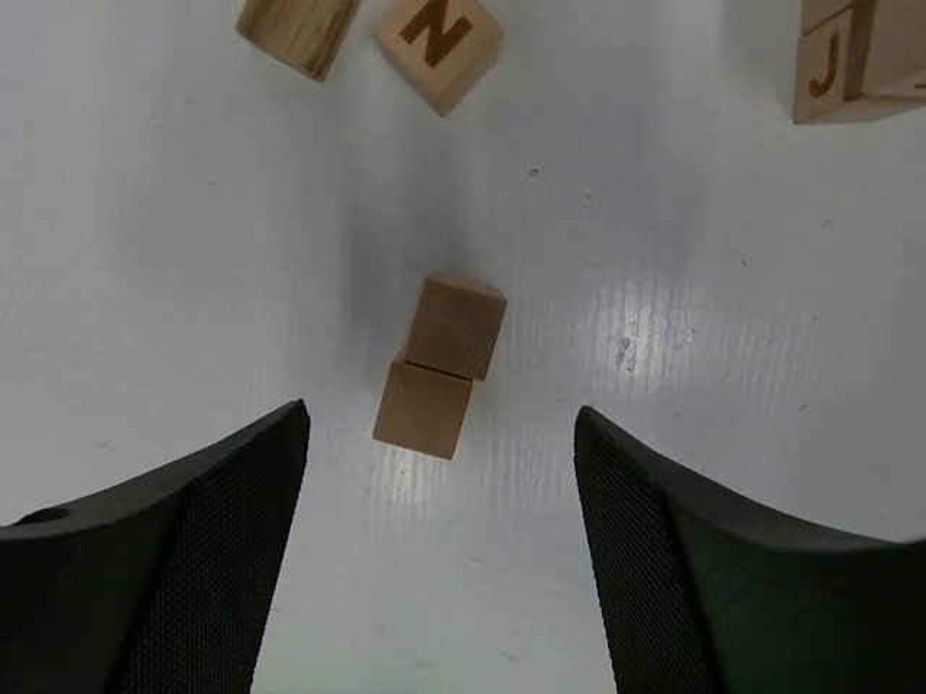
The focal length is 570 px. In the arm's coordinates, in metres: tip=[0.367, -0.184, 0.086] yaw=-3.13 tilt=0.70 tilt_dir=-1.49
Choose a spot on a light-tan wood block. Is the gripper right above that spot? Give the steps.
Light-tan wood block: at (442, 44)
Where the gripper would land: (452, 378)
Gap right in the picture: about -0.004 m
Gap up in the picture: about 0.107 m
Picture right, in the arm's axes = (cos(yaw), sin(yaw)) = (cos(-3.13), sin(-3.13)) = (-1.000, -0.012)
Picture up, in the arm's axes = (-sin(yaw), cos(yaw)) = (0.012, -1.000)
Move = gap right * picture right + gap up * picture up = -0.004 * (-1.000, -0.012) + 0.107 * (0.012, -1.000) = (0.005, -0.107) m
Target = tip + move = (0.367, -0.184) + (0.005, -0.107) = (0.372, -0.291) m
Length of the move = sqrt(0.005^2 + (-0.107)^2) = 0.107 m
Lined up (within 0.02 m)? 0.107 >= 0.02, so no
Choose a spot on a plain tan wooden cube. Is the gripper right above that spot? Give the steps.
Plain tan wooden cube: at (423, 408)
Where the gripper would land: (452, 378)
Gap right in the picture: about -0.010 m
Gap up in the picture: about -0.011 m
Picture right, in the arm's axes = (cos(yaw), sin(yaw)) = (cos(-3.13), sin(-3.13)) = (-1.000, -0.012)
Picture up, in the arm's axes = (-sin(yaw), cos(yaw)) = (0.012, -1.000)
Move = gap right * picture right + gap up * picture up = -0.010 * (-1.000, -0.012) + (-0.011) * (0.012, -1.000) = (0.010, 0.011) m
Target = tip + move = (0.367, -0.184) + (0.010, 0.011) = (0.377, -0.173) m
Length of the move = sqrt(0.010^2 + 0.011^2) = 0.015 m
Lined up (within 0.02 m)? 0.015 < 0.02, so yes
